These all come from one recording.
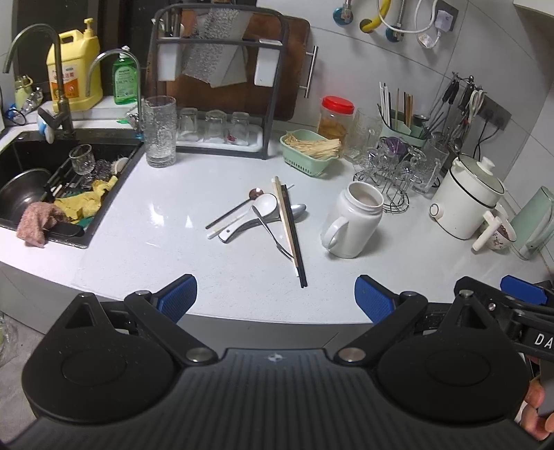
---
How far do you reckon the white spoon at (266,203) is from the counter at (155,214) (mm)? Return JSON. {"value_mm": 219}
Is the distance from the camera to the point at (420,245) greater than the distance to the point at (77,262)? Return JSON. {"value": true}
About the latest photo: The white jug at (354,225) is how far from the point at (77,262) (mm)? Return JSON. {"value_mm": 481}
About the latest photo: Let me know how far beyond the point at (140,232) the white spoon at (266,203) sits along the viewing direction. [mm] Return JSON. {"value_mm": 85}
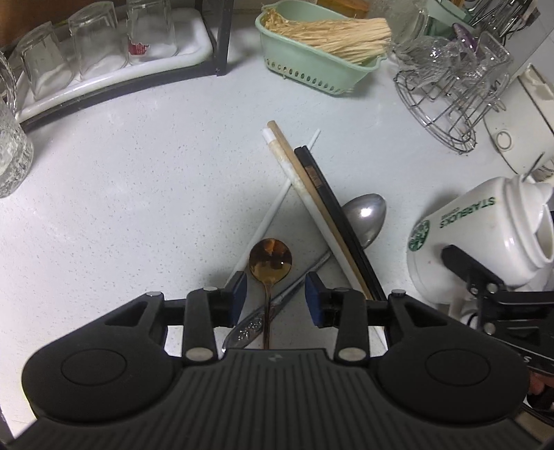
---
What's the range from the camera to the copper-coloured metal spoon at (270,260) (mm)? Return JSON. {"value_mm": 178}
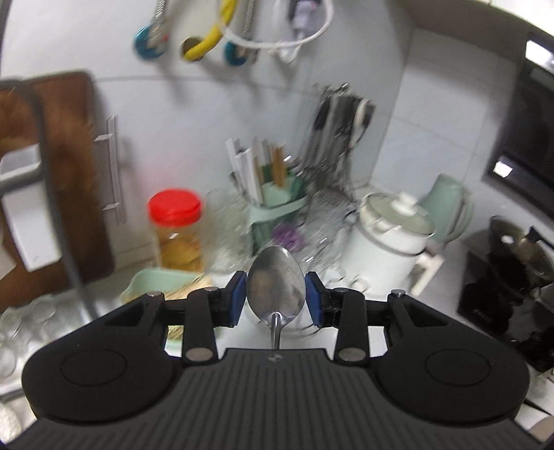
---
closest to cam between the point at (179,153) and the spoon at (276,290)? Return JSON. {"value": "spoon at (276,290)"}
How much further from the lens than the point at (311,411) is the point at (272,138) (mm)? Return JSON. {"value_mm": 533}
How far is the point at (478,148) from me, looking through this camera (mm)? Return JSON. {"value_mm": 781}
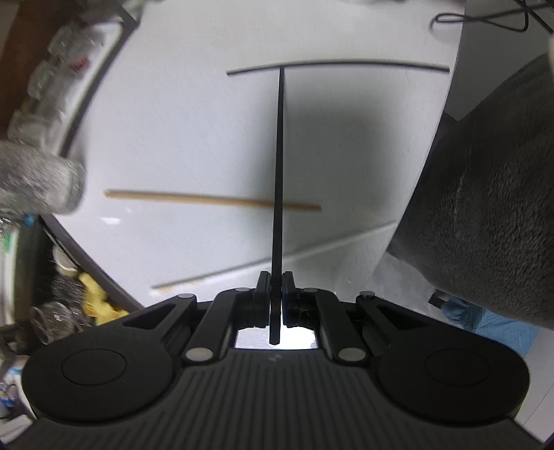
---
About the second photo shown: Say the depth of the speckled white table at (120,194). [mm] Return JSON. {"value_mm": 182}
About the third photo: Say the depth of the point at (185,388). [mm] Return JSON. {"value_mm": 46}
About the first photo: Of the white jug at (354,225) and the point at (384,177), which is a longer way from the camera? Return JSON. {"value": "point at (384,177)"}
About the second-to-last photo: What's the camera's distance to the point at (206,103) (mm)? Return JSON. {"value_mm": 408}
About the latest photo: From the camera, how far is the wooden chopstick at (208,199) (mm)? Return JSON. {"value_mm": 242}
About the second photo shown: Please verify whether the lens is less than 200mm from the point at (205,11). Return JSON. {"value": false}
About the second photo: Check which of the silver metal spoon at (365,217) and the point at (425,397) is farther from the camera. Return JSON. {"value": "silver metal spoon at (365,217)"}
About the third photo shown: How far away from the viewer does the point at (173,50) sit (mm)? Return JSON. {"value_mm": 313}
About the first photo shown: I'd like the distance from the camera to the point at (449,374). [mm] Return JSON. {"value_mm": 44}
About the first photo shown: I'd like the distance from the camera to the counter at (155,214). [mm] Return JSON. {"value_mm": 464}
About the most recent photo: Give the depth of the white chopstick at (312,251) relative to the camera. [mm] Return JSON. {"value_mm": 226}
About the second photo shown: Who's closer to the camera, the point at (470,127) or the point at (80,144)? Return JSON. {"value": "point at (80,144)"}
